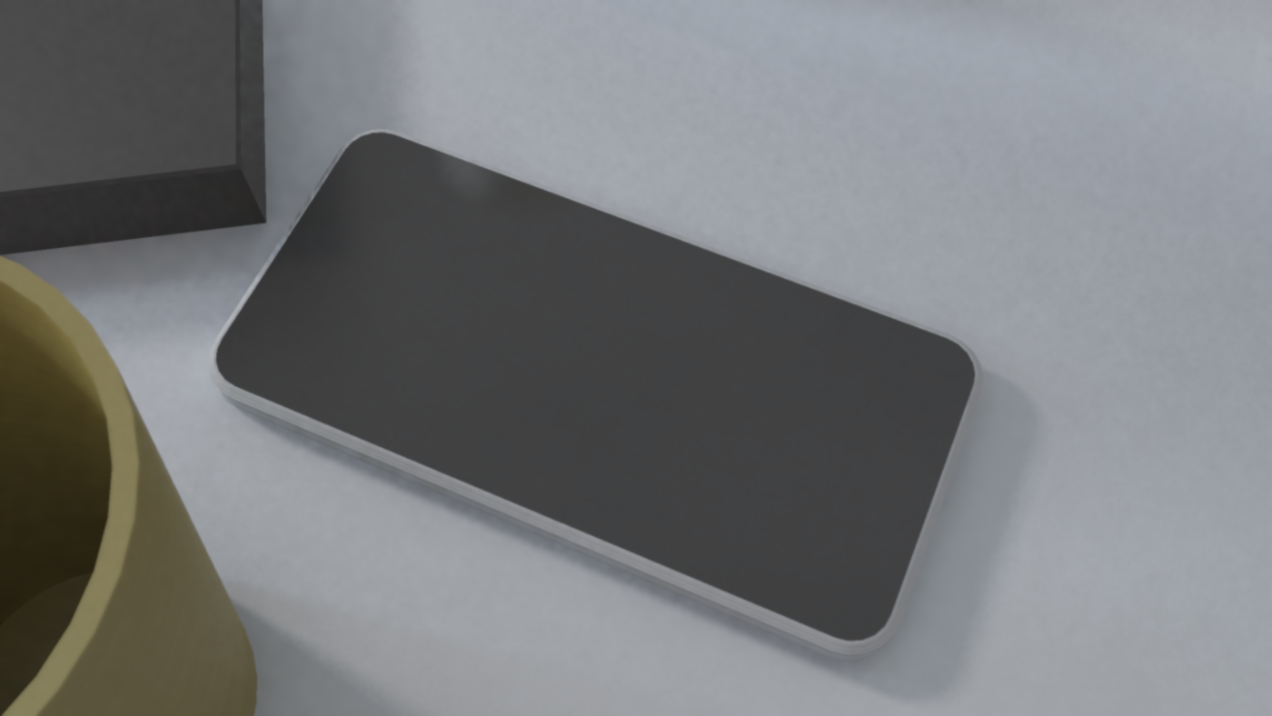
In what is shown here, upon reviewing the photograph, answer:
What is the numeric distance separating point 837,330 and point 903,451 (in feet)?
0.092

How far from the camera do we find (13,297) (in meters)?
0.167

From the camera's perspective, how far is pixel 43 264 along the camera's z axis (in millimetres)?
279

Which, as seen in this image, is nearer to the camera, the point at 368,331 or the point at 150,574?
the point at 150,574

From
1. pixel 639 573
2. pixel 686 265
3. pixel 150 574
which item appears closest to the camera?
pixel 150 574

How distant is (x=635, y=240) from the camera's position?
0.272 m

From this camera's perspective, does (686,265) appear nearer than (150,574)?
No

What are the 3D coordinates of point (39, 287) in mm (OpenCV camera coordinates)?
(-74, -9, 164)

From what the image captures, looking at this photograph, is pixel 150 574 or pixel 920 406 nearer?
pixel 150 574

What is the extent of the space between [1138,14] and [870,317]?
0.111 metres

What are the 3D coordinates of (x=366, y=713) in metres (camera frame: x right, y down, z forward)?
(-0.048, 0.064, 0.237)

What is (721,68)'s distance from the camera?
30.2 centimetres

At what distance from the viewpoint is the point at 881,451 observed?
0.821ft

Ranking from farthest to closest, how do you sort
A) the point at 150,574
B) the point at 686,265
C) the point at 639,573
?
the point at 686,265, the point at 639,573, the point at 150,574

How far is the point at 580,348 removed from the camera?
260 mm

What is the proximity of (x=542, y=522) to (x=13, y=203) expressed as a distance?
0.411 feet

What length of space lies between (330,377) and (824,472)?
0.097 meters

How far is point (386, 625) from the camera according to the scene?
0.244 m

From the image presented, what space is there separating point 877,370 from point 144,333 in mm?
149

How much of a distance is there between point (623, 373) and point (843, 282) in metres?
0.053

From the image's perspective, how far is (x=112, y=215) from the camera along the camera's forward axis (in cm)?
27.3

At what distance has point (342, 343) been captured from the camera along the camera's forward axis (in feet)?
0.857

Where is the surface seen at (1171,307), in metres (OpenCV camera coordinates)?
(0.111, -0.010, 0.273)
